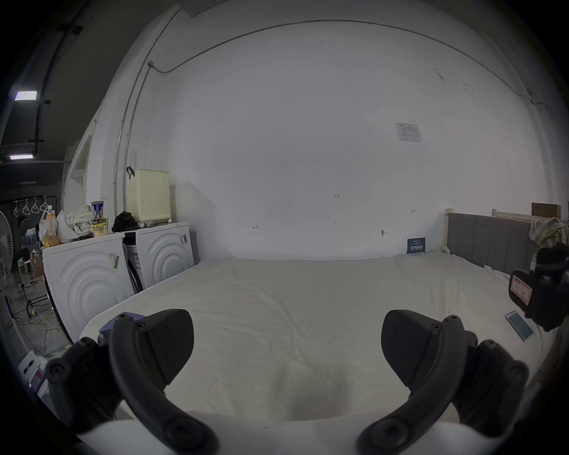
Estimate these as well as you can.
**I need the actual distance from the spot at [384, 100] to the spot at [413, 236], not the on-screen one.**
Approx. 114.7 cm

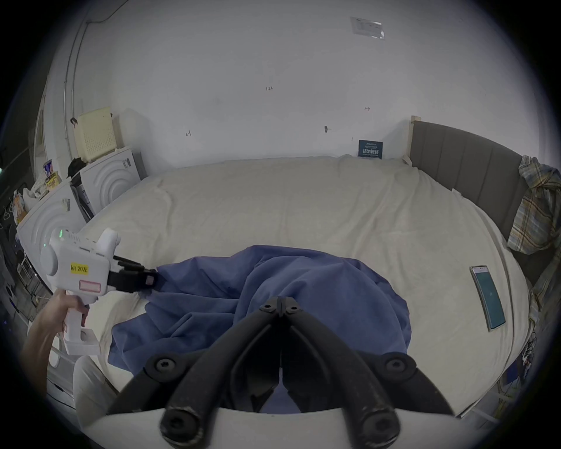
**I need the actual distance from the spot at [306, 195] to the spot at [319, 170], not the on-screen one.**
Approx. 26.3 cm

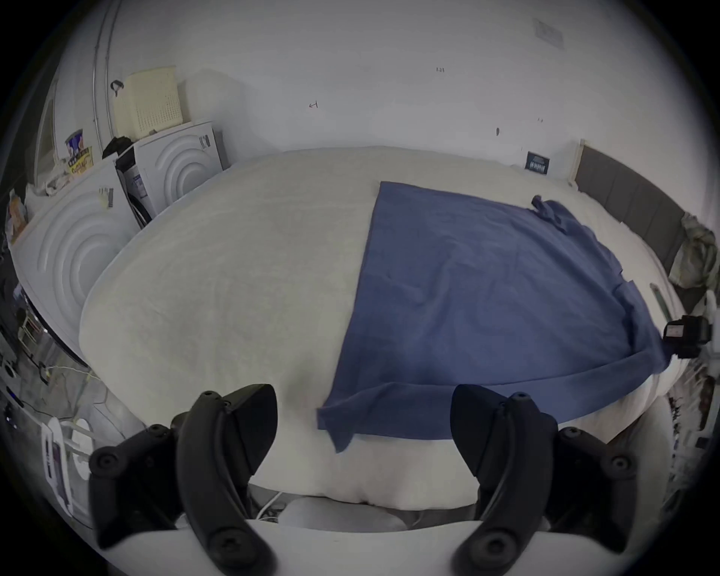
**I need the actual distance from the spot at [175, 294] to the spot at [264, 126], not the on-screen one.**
Approx. 119.1 cm

